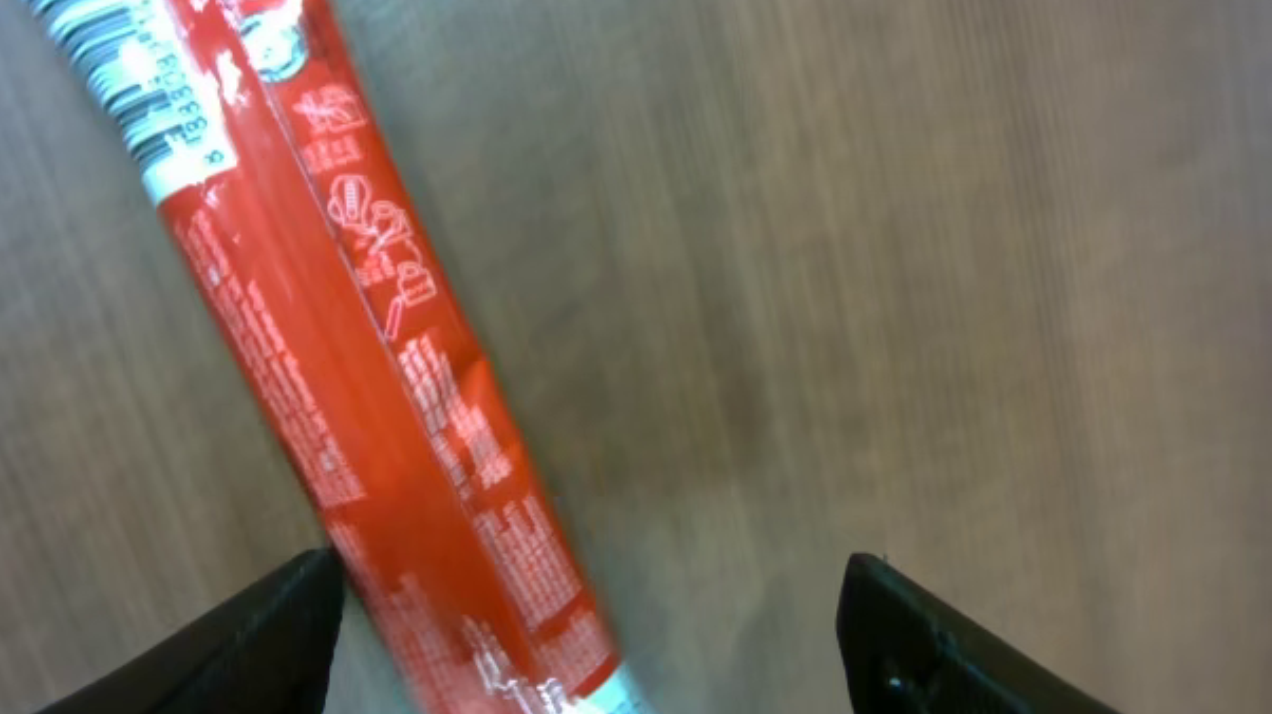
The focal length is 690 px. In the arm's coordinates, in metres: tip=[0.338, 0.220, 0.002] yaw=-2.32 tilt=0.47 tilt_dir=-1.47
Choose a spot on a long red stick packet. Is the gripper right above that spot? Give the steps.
Long red stick packet: at (199, 39)
Spot straight below the gripper: (572, 564)
Gap right in the picture: about -0.047 m
Gap up in the picture: about 0.071 m
Picture right, in the arm's axes = (cos(yaw), sin(yaw)) = (cos(-2.32), sin(-2.32)) = (-0.681, -0.732)
Picture up, in the arm's axes = (-sin(yaw), cos(yaw)) = (0.732, -0.681)
Move = gap right * picture right + gap up * picture up = -0.047 * (-0.681, -0.732) + 0.071 * (0.732, -0.681) = (0.084, -0.014) m
Target = tip + move = (0.338, 0.220) + (0.084, -0.014) = (0.422, 0.206) m
Length of the move = sqrt(0.084^2 + (-0.014)^2) = 0.085 m
Lined up (within 0.02 m)? 0.085 >= 0.02, so no
